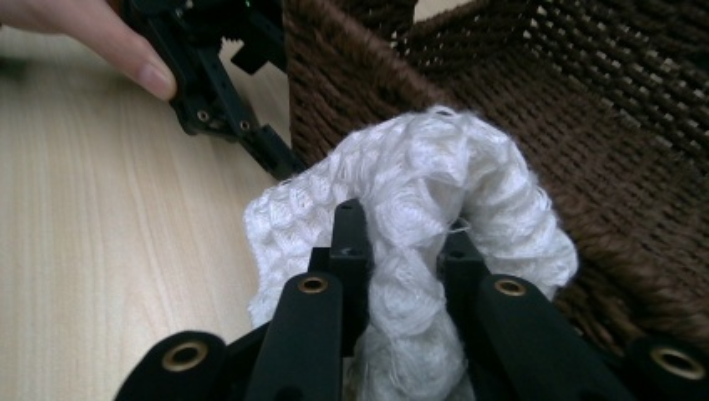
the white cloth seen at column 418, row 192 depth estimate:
8 centimeters
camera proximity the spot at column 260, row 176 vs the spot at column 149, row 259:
The spot at column 149, row 259
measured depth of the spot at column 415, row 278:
8 centimeters
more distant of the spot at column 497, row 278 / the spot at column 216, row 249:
The spot at column 216, row 249
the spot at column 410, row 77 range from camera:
12 centimeters
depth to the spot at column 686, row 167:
27 centimeters
